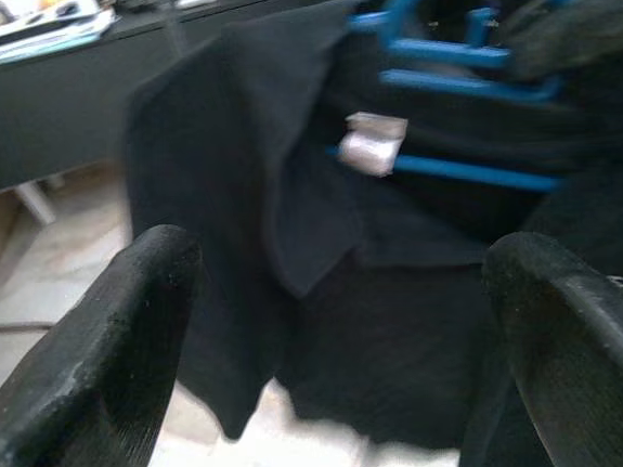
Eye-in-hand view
Measured from the camera, point column 83, row 35 is 40.5 inches away.
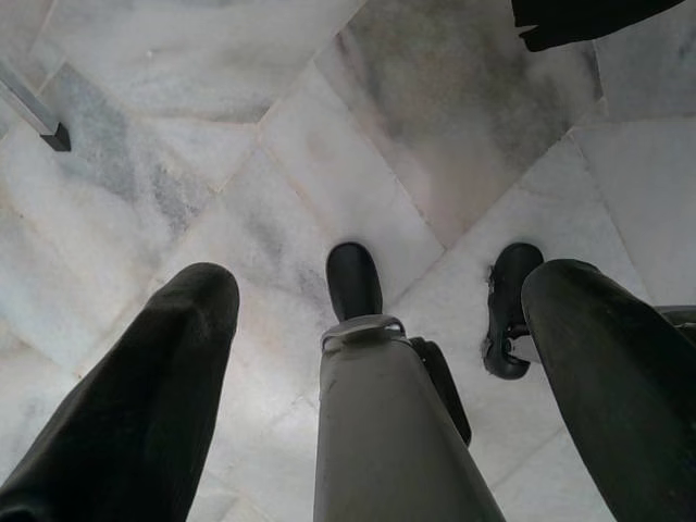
Measured from the camera, point column 139, row 216 is 23.8 inches away.
